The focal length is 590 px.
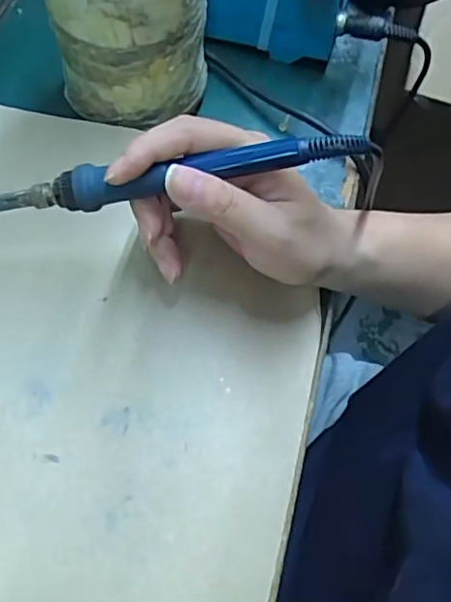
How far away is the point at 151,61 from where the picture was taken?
0.35m

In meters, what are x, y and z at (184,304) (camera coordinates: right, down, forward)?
(-0.024, 0.002, 0.336)

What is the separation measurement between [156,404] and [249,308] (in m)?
0.08

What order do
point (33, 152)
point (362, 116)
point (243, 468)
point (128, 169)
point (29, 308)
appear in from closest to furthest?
point (128, 169) < point (243, 468) < point (29, 308) < point (33, 152) < point (362, 116)

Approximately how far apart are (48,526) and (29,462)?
0.110ft

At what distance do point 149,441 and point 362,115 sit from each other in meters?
0.28

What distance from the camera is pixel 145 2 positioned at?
0.32 metres

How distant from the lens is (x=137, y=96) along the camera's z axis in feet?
1.21

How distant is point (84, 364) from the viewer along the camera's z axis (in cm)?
32.4

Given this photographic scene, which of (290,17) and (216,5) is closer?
(290,17)

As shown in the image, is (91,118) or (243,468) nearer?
(243,468)

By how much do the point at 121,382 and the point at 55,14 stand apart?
0.21 m

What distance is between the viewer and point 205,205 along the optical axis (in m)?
0.27

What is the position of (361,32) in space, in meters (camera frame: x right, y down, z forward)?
(0.100, -0.199, 0.434)

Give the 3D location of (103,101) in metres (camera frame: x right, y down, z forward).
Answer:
(-0.080, -0.130, 0.377)

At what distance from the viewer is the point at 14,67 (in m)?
0.42

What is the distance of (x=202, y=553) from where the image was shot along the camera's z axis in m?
0.28

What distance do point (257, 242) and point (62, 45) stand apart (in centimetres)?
19.0

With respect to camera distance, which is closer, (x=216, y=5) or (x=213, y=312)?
(x=213, y=312)

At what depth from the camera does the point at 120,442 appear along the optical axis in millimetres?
305

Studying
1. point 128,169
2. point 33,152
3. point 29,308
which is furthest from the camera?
point 33,152

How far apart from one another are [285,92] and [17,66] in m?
0.20

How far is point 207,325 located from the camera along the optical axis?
1.092ft
